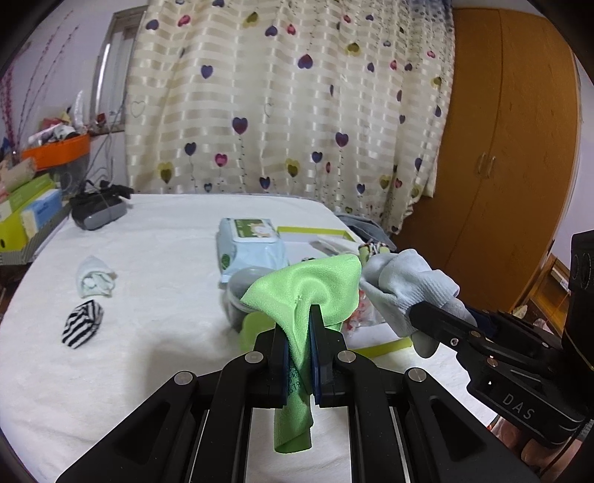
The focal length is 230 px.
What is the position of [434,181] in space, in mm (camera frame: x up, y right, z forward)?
(347, 682, 941)

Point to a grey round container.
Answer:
(241, 286)

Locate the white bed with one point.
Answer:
[149, 297]

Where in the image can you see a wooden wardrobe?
[501,148]

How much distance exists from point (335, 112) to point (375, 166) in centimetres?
31.7

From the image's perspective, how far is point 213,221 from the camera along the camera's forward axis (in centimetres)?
48.1

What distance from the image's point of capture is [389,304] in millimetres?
141

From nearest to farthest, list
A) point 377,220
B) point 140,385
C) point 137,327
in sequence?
point 140,385 < point 137,327 < point 377,220

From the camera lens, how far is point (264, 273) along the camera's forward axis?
0.271 metres

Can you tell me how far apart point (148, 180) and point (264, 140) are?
41.3 cm

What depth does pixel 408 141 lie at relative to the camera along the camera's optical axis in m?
0.876

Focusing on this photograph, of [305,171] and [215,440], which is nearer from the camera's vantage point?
[215,440]

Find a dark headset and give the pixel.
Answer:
(98, 211)

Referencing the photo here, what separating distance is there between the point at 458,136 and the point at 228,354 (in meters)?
1.177

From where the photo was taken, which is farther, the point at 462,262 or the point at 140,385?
the point at 462,262

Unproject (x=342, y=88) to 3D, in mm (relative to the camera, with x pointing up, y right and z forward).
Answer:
(662, 185, 741)

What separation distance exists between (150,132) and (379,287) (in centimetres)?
73.9

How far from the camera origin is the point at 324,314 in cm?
12.6

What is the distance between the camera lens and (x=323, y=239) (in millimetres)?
441

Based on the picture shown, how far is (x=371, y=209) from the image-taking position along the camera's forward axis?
109.3cm

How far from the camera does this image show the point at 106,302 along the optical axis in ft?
0.767

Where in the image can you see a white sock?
[95, 280]

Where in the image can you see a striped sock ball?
(82, 323)
